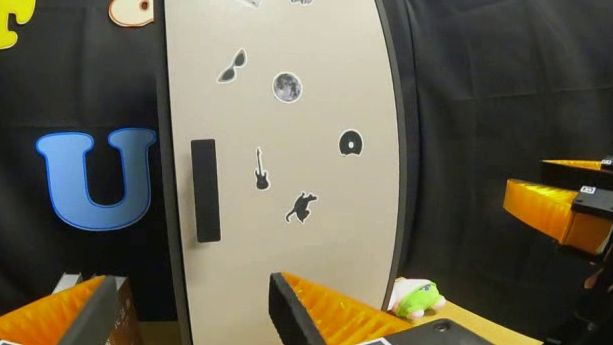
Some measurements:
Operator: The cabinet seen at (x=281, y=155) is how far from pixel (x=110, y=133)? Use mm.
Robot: ~540 mm.
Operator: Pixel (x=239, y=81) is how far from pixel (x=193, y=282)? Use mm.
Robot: ~342 mm.
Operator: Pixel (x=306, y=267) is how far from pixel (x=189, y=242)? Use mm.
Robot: ~189 mm.
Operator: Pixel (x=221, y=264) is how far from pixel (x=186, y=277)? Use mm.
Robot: ~57 mm.
